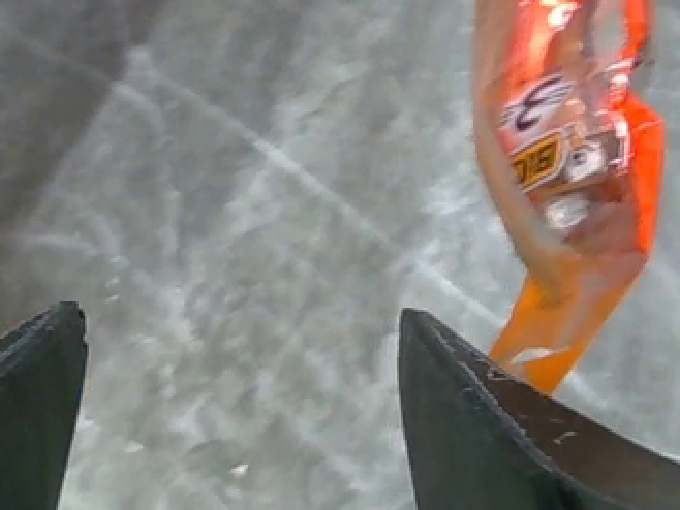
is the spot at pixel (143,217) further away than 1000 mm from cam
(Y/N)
N
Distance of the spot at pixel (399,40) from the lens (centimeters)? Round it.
It's 50 cm away.
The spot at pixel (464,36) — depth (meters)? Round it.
0.50 m or so.
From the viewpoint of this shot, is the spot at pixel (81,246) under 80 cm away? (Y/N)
Y
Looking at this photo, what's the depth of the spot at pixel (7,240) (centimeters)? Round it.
It's 46 cm away.
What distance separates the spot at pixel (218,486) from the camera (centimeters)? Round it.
Around 39 cm.
